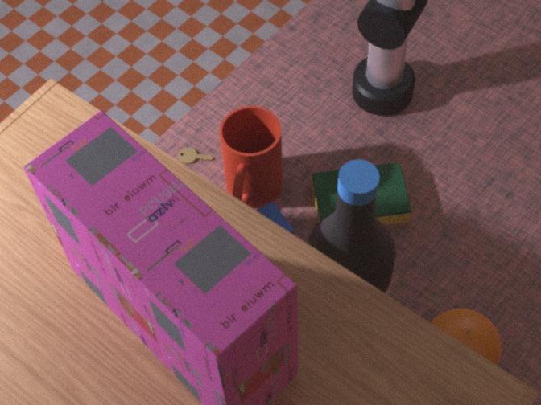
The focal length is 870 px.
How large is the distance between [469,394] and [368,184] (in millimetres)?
165

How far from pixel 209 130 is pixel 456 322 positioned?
1.260ft

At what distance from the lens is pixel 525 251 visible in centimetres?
94.0

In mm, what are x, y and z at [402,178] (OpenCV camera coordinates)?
(147, -26, 963)

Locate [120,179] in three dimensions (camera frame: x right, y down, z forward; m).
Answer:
(-0.093, -0.014, 0.537)

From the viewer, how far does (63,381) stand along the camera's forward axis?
0.62 meters

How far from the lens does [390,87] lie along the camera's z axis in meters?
1.01

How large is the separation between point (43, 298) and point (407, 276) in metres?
0.42

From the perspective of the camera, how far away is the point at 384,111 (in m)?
1.03

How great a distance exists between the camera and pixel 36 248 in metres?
0.68

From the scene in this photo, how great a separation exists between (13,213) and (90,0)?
151.7cm

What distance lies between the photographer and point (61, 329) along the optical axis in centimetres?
64.2

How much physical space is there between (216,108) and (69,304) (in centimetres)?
45.3

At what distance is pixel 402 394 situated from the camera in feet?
2.00

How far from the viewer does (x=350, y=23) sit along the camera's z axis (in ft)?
3.68

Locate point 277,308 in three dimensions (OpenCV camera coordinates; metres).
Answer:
(0.004, 0.061, 0.495)

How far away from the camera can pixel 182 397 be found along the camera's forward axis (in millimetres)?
612

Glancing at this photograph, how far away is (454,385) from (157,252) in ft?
0.80
